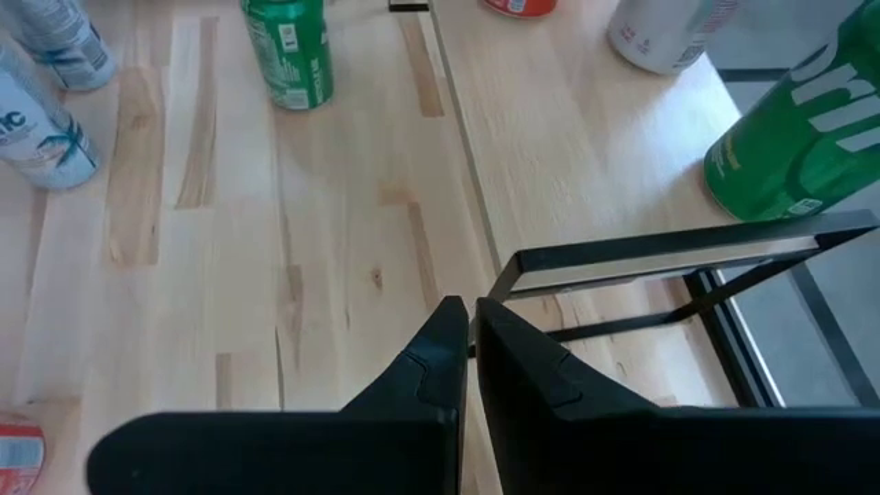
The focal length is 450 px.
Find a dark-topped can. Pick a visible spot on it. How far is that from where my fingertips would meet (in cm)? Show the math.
Where the fingertips would meet: at (480, 319), depth ≈ 10.9 cm
Dark-topped can: at (285, 21), depth ≈ 33.9 cm
Forward = object depth - fingertip depth = 33.9 - 10.9 = 23.0 cm
Right of the fingertips ≈ -12.7 cm
Down from the fingertips ≈ -18.8 cm
Total distance = √(forward² + right² + down²) = √(23.0² + (-12.7)² + (-18.8)²) = 32.3 cm
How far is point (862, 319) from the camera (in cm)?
137.7
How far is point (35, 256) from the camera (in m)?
0.346
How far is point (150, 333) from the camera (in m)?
0.332
